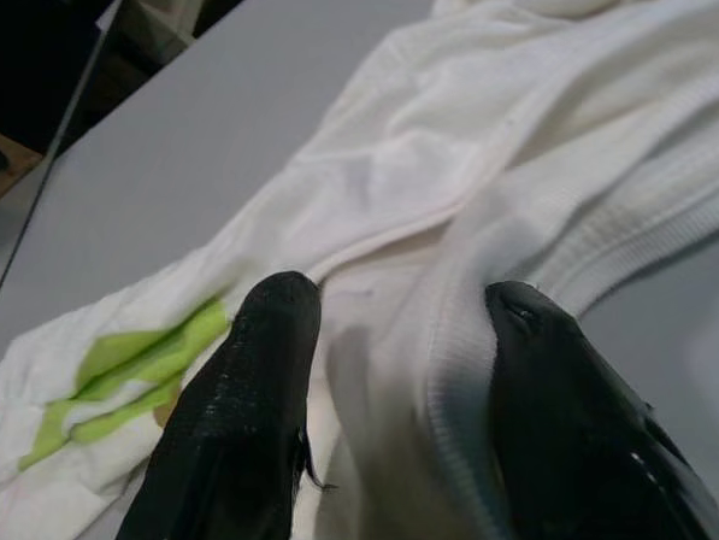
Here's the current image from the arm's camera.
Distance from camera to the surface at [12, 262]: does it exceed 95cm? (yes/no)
no
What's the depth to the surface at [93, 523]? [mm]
about 266mm
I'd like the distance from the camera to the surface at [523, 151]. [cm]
about 15.1cm
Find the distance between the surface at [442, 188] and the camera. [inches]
about 6.6in
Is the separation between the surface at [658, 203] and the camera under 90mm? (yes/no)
no
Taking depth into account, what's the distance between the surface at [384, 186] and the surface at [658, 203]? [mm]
about 91mm
